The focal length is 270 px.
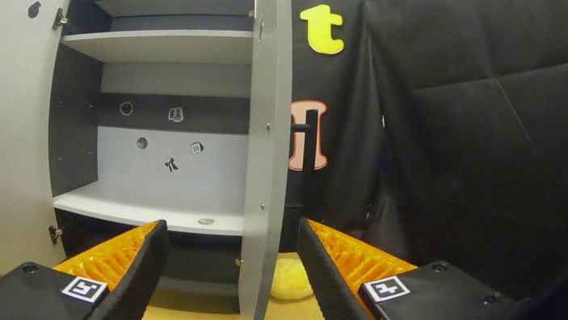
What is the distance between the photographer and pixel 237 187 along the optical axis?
0.827 m

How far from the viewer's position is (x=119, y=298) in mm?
67

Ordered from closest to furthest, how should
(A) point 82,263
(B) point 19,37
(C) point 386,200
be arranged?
(A) point 82,263
(B) point 19,37
(C) point 386,200

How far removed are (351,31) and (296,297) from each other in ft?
4.318

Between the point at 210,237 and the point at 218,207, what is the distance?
0.108 meters

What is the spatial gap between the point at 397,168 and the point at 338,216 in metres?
0.376

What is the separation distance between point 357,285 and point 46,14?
2.287 ft

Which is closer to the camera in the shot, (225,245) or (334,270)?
(334,270)

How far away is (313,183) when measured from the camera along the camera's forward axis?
1191 millimetres

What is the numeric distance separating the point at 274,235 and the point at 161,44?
541 millimetres

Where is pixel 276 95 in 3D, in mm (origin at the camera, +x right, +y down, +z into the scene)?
(-6, -68, 238)

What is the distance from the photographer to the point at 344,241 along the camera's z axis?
13.3 centimetres

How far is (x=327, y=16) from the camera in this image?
1.112 m

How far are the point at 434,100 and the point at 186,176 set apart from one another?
0.905 m

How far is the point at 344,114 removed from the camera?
1.186 m

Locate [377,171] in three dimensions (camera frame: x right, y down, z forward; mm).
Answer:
(458, 78, 1214)

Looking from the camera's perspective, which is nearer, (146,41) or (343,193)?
(146,41)

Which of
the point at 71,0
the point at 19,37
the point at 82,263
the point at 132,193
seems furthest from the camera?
the point at 132,193

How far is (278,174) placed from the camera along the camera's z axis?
25.2 centimetres

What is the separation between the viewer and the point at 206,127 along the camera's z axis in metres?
0.782

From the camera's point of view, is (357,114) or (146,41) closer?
(146,41)

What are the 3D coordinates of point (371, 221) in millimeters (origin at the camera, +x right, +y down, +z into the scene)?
(436, 351, 1209)

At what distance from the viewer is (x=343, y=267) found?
0.364 ft
